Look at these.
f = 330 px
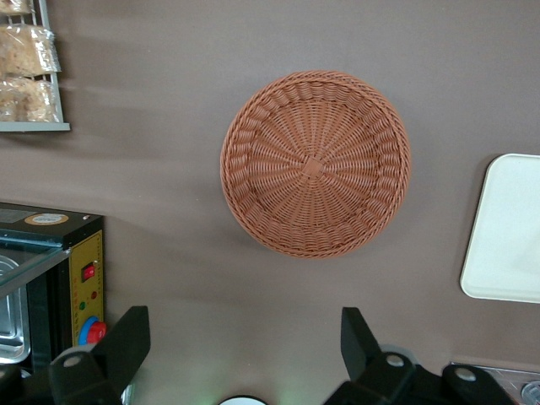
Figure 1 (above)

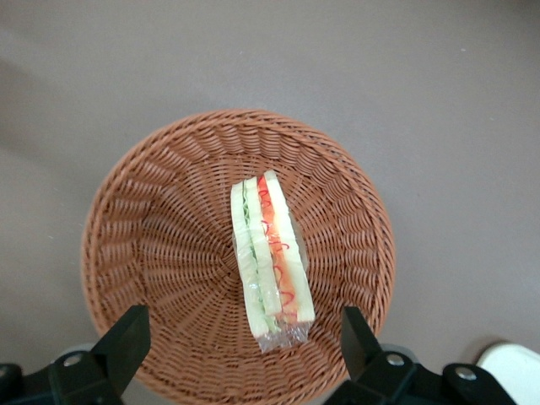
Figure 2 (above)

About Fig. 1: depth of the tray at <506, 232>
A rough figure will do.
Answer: Roughly 57 cm.
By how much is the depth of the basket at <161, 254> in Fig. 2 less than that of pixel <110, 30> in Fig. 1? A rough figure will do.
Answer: 18 cm.
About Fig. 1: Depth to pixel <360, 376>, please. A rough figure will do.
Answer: Roughly 10 cm.
